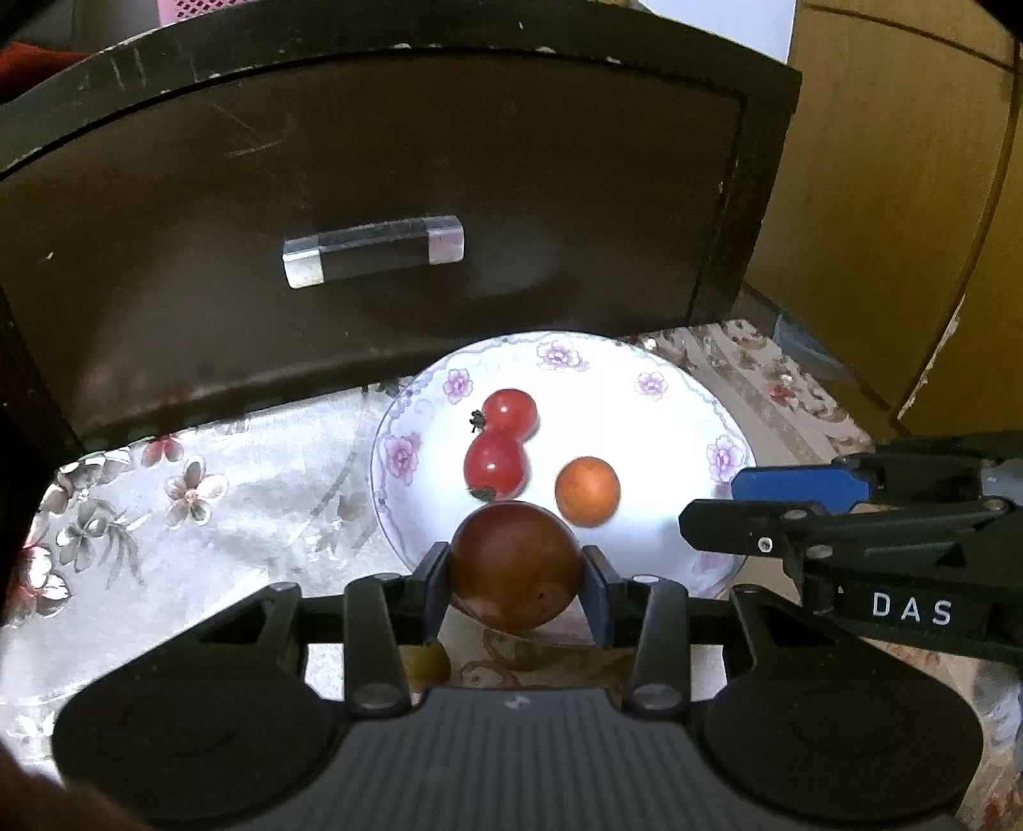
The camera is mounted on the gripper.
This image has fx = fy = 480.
Asked to hand over the left-hand one of the two as seen in the picture, which would you give, the small greenish fruit seen at <427, 665> or the small orange seen at <587, 491>?
=> the small greenish fruit
To give the small orange seen at <587, 491> more sideways clearance from the small greenish fruit seen at <427, 665>, which way should the small orange seen at <587, 491> be slid in the image, right or left?
=> right
Is the floral plate seen at <718, 414> most distant from the left or right edge of the photo?
=> left
Suppose you skip the small orange seen at <587, 491> except when it is nearer the camera than the dark brown-red fruit seen at <515, 563>. Do you skip the small orange seen at <587, 491>?
=> yes
If you cropped rows off the bottom of the photo one at a time, which of the small orange seen at <587, 491> or the small greenish fruit seen at <427, 665> would disappear first?
=> the small greenish fruit
